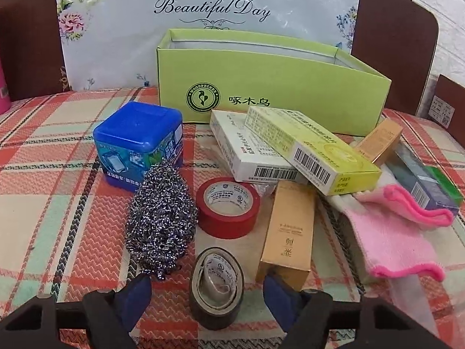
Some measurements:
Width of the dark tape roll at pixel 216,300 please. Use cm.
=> about 2.9 centimetres
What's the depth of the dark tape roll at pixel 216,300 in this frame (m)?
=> about 0.142 metres
